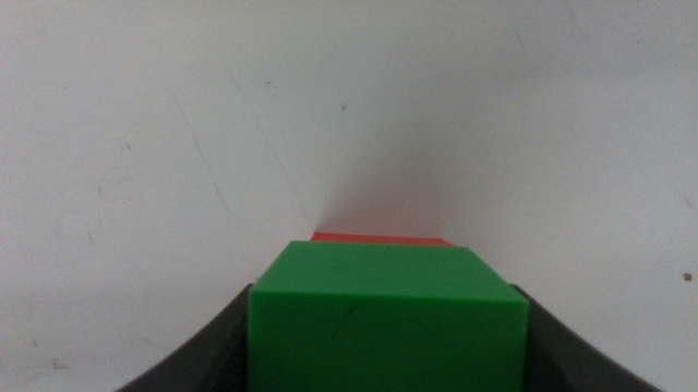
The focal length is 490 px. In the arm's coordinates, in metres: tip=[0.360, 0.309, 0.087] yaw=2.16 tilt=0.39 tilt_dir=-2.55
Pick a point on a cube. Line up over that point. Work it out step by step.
Cube: at (388, 319)
Going straight down, the gripper lands at: (376, 326)
Error right in the picture ~ 0.001 m
Error up in the picture ~ 0.007 m
Picture right, in the arm's axes = (cos(yaw), sin(yaw)) = (cos(2.16), sin(2.16)) = (-0.556, 0.831)
Picture up, in the arm's axes = (-sin(yaw), cos(yaw)) = (-0.831, -0.556)
Move = error right * picture right + error up * picture up = 0.001 * (-0.556, 0.831) + 0.007 * (-0.831, -0.556) = (-0.006, -0.003) m
Goal = tip + move = (0.360, 0.309) + (-0.006, -0.003) = (0.354, 0.306) m
Distance to move = sqrt((-0.006)**2 + (-0.003)**2) = 0.007 m
Lined up to begin with (within 0.02 m)? 0.007 < 0.02, so yes
